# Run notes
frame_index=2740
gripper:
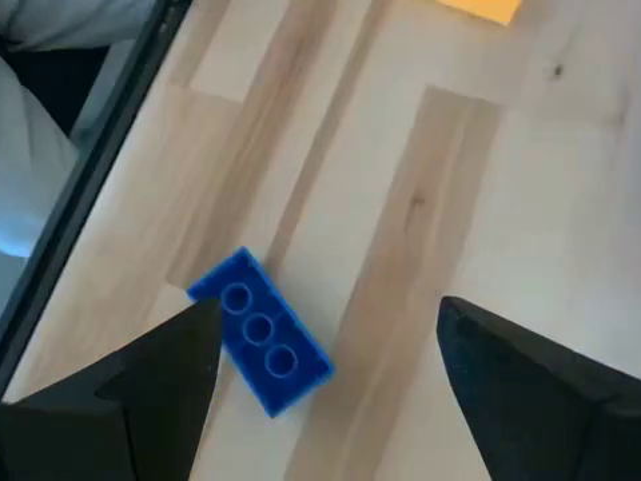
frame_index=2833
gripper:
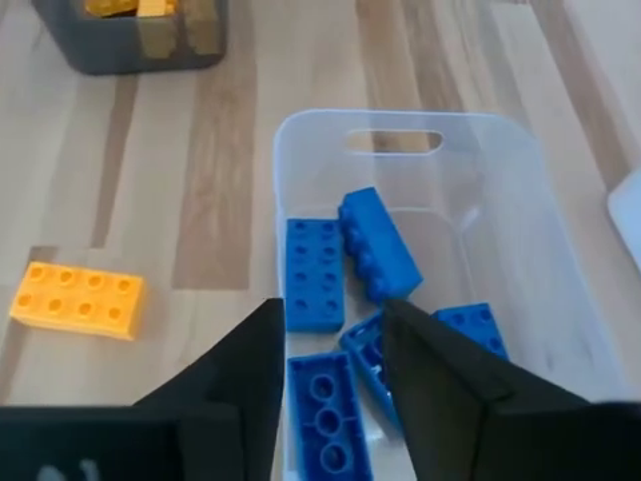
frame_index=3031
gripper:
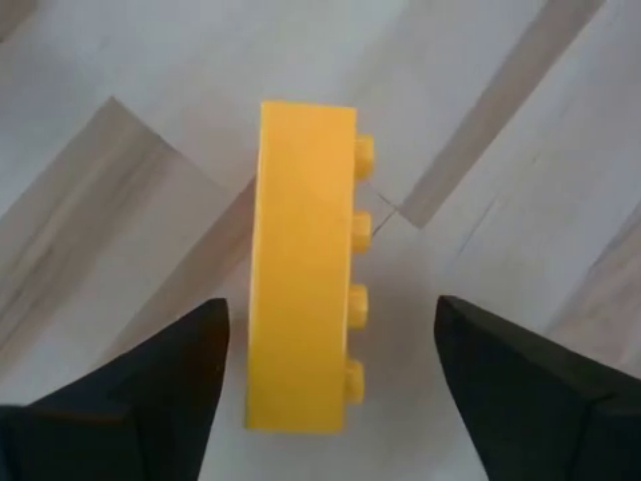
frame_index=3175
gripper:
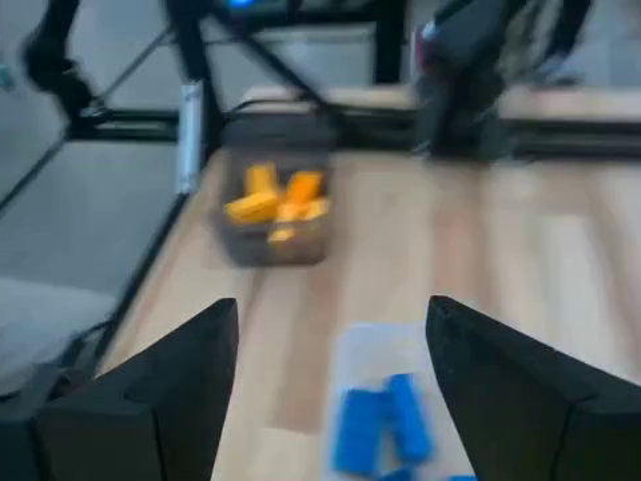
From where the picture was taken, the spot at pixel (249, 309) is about 45.9 centimeters away.
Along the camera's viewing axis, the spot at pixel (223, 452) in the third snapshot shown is 10.2 centimeters out.
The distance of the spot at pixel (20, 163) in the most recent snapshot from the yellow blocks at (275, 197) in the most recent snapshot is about 214.9 centimeters.
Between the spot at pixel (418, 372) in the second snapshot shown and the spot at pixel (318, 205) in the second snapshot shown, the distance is 21.6 centimeters.
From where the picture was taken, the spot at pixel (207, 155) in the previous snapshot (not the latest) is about 10.7 centimeters away.
